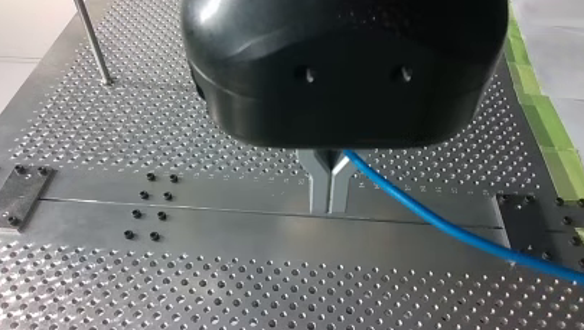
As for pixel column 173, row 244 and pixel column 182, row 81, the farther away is pixel column 182, row 81.
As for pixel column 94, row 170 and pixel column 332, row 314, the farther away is pixel column 94, row 170.
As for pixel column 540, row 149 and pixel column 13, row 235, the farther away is pixel column 540, row 149.
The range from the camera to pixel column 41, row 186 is 560 millimetres.
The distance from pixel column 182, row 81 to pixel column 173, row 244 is 310 millimetres.
